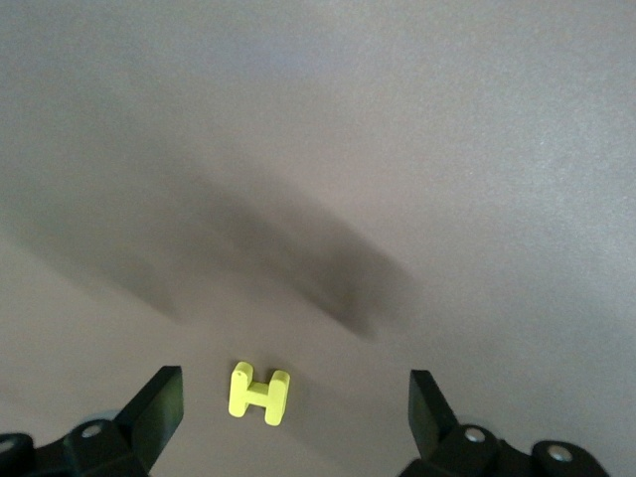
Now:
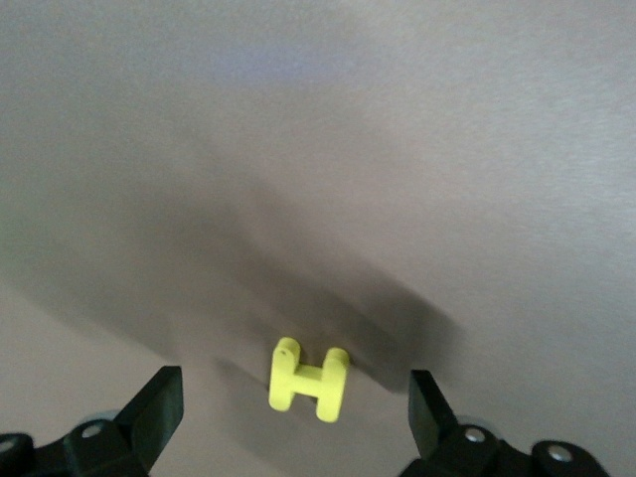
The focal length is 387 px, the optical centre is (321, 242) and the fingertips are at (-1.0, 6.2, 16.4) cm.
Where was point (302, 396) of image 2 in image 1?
[253, 406]
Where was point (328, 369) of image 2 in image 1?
[273, 385]
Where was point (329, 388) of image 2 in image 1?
[274, 399]
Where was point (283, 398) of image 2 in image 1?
[239, 408]
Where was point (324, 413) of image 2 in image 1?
[270, 419]
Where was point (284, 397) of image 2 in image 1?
[240, 407]
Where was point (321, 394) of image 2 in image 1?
[268, 404]
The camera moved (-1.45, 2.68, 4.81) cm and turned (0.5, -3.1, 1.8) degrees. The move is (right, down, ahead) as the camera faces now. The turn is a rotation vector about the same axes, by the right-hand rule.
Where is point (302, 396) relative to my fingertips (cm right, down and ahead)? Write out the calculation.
In image 1: (253, 406)
Lens distortion: small
Corrected for the turn = (253, 406) rotated by (-0.5, 3.1, -1.8) degrees = (279, 410)
Shift in x = 279 - 302 = -23 px
Pixels from centre = 279 - 321 = -42 px
Depth = (focal length · move right - pixels from centre · move ahead) / shift = (387 · (-1.45) - (-42) · 4.81) / (-23) = (-561.15 - (-202.02)) / (-23) = -359.13 / (-23) = 15.6 cm
Right of the camera = (x - centre x) · depth / focal length = (302 - 321) · 15.6 / 387 = -0.8 cm
Down from the camera = (y - centre y) · depth / focal length = (396 - 242) · 15.6 / 387 = 6.2 cm
From the fingertips = (right, down, depth) - fingertips = (-0.8, 6.2, 15.6) - (-1.0, 6.2, 16.4) = (0.2, 0.0, -0.8) cm
Between the fingers? yes
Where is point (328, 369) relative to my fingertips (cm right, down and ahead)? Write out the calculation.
In image 1: (273, 385)
Lens distortion: small
Corrected for the turn = (273, 385) rotated by (-0.5, 3.1, -1.8) degrees = (299, 389)
Shift in x = 299 - 328 = -29 px
Pixels from centre = 299 - 321 = -22 px
Depth = (focal length · move right - pixels from centre · move ahead) / shift = (387 · (-1.45) - (-22) · 4.81) / (-29) = (-561.15 - (-105.82)) / (-29) = -455.33 / (-29) = 15.7 cm
Right of the camera = (x - centre x) · depth / focal length = (328 - 321) · 15.7 / 387 = 0.3 cm
Down from the camera = (y - centre y) · depth / focal length = (369 - 242) · 15.7 / 387 = 5.2 cm
From the fingertips = (right, down, depth) - fingertips = (0.3, 5.2, 15.7) - (-1.0, 6.2, 16.4) = (1.3, -1.0, -0.7) cm
Between the fingers? maybe
